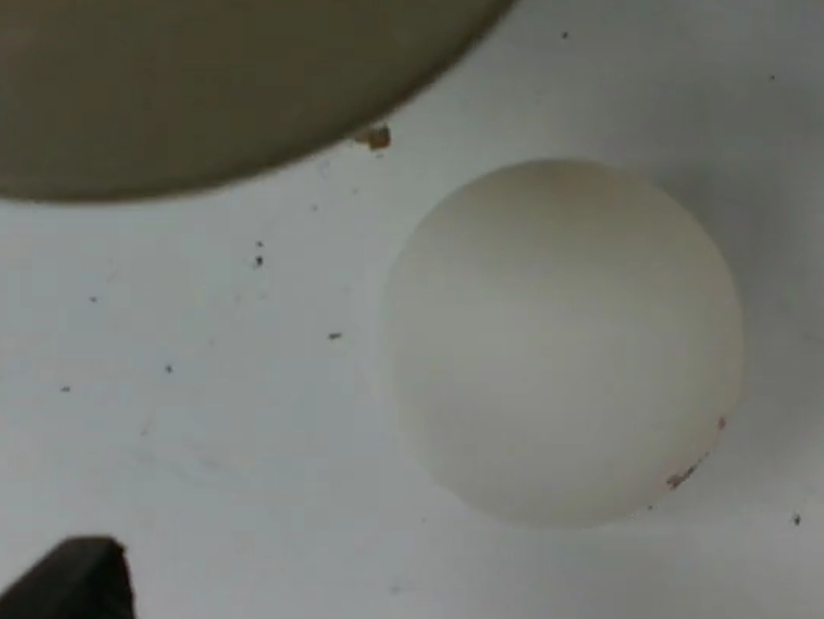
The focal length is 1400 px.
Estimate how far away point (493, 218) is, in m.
0.17
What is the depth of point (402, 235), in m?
0.17
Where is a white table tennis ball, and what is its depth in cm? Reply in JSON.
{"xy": [561, 310], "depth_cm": 17.5}
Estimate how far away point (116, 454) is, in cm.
17.2
